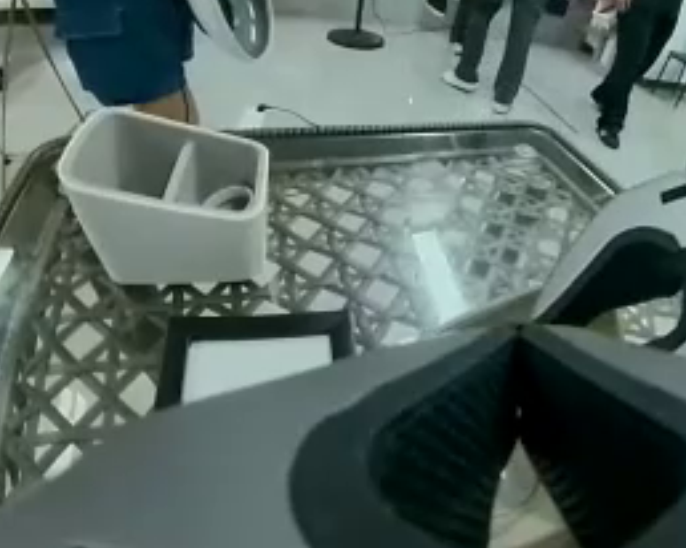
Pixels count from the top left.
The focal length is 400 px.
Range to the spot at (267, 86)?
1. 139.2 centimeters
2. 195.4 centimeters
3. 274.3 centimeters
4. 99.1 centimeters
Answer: 2
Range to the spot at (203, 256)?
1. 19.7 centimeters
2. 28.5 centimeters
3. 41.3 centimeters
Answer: 2
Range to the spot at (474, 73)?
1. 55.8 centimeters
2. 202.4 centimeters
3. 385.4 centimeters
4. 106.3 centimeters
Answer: 2
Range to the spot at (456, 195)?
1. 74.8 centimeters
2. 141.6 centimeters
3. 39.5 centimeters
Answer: 3
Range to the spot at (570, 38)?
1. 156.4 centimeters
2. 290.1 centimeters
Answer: 2
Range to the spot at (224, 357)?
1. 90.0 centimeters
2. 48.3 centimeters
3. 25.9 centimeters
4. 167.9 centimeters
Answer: 3
